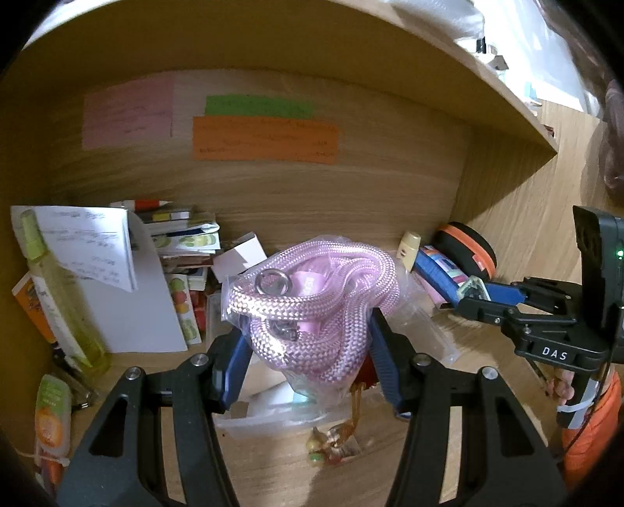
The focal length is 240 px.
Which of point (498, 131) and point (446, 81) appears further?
point (498, 131)

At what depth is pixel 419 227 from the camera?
48.0 centimetres

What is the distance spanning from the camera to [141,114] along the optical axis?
0.704 feet

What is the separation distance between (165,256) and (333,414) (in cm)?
23.4

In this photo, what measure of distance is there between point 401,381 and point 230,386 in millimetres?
57

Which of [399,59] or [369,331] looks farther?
[399,59]

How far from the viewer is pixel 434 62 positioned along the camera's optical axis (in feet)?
0.417

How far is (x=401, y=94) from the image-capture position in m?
0.291

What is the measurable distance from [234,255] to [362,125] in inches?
10.66

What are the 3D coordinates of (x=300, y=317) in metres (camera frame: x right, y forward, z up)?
(-0.005, 0.100, -0.028)

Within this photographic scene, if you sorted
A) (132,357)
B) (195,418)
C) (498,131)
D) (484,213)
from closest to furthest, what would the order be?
1. (195,418)
2. (132,357)
3. (498,131)
4. (484,213)

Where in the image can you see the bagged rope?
(312, 296)

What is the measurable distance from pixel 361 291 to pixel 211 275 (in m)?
0.229

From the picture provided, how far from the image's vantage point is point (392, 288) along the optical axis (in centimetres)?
14.5

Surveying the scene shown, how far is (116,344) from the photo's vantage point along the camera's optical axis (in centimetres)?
22.4

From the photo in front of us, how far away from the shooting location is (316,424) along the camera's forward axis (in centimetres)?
20.4

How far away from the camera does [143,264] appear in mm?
193

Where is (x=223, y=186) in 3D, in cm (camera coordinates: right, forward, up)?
(-12.4, 31.2, 9.2)
